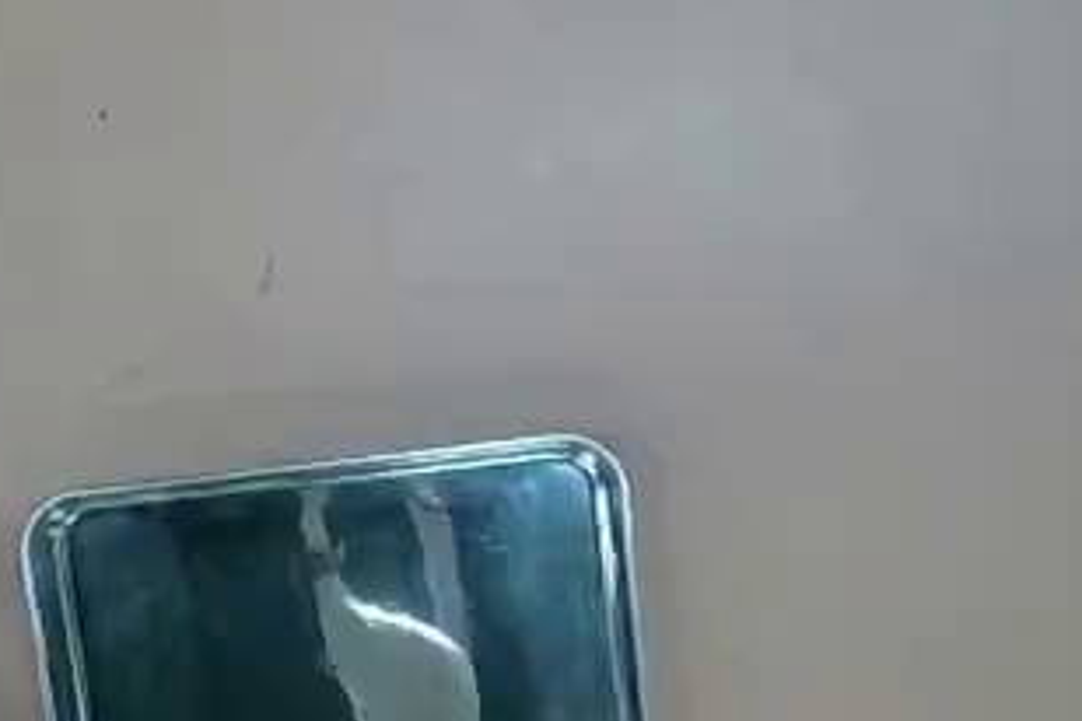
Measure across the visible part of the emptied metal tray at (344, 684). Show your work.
Real span ≈ 26.6 cm
Edge pixels: (47, 714), (640, 655)
Span in the image = √((640 − 47)² + (714 − 655)²) = 596 px
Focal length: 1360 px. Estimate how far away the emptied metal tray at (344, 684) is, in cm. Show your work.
Distance from the camera = focal length × real span / span in the image = 1360 × 26.6 / 596 = 60.7 cm
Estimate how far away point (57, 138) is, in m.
0.590
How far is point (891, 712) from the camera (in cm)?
61.1
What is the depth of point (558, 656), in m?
0.604
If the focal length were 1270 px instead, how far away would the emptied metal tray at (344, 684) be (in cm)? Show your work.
Distance from the camera = focal length × real span / span in the image = 1270 × 26.6 / 596 = 56.7 cm
